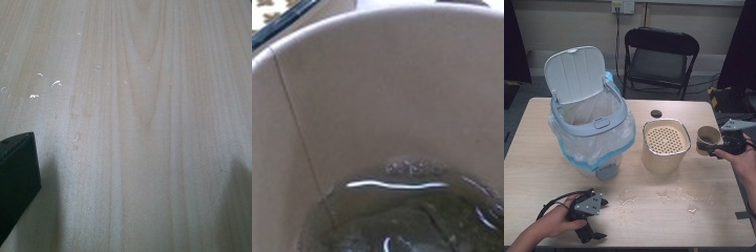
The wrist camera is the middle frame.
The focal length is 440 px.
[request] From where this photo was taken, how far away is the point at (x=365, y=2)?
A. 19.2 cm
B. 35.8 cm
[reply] B. 35.8 cm
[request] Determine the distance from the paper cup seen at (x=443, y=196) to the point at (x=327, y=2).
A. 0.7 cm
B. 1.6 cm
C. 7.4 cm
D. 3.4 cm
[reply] C. 7.4 cm
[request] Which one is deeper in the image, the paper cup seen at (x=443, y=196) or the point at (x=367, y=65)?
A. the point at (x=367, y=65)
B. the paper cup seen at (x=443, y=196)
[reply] B. the paper cup seen at (x=443, y=196)
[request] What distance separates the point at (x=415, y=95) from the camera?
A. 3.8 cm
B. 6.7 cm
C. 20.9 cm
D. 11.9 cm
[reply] D. 11.9 cm
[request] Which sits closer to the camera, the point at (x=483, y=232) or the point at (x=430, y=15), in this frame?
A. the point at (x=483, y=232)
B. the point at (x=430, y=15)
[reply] B. the point at (x=430, y=15)
